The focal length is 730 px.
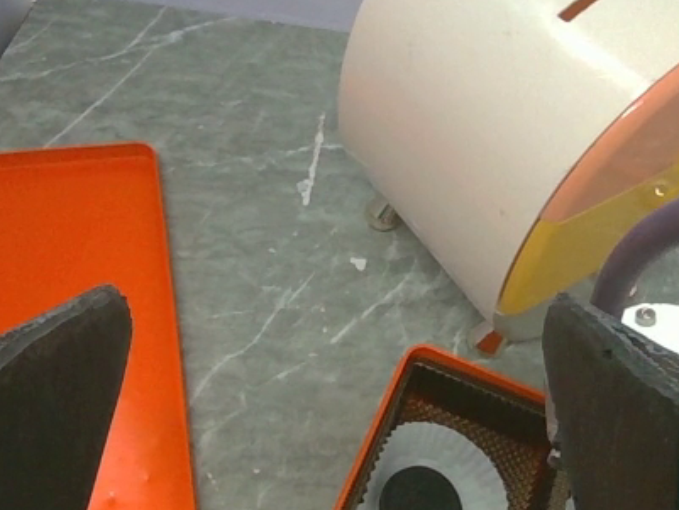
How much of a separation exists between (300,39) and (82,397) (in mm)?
598

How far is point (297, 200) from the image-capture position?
0.563 meters

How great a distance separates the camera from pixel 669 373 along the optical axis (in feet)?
0.324

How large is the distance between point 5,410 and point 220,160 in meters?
0.492

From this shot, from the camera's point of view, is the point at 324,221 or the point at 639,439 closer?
the point at 639,439

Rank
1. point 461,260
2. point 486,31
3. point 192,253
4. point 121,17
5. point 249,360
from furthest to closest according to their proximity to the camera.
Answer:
point 121,17
point 192,253
point 249,360
point 461,260
point 486,31

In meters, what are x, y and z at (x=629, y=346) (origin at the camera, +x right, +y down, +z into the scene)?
(0.044, 0.014, 0.109)

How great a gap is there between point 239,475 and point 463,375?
0.143 metres

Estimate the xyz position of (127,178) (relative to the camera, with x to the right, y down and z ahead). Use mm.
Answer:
(-160, -58, 556)

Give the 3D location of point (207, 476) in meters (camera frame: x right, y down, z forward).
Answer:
(-0.076, 0.128, 0.433)

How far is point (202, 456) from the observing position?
44.0 centimetres

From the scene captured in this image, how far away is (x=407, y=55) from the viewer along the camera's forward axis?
0.394 metres

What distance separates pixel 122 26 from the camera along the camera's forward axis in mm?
667

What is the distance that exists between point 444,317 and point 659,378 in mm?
419

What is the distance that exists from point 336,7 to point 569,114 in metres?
0.408

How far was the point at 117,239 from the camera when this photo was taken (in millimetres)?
522

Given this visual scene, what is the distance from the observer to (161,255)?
1.693ft

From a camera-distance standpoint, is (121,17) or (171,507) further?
(121,17)

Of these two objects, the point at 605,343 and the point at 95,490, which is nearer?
the point at 605,343

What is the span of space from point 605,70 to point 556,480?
224mm

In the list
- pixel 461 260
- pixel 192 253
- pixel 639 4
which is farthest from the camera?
pixel 192 253

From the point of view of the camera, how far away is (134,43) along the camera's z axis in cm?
65.3

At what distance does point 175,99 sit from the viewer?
2.018ft
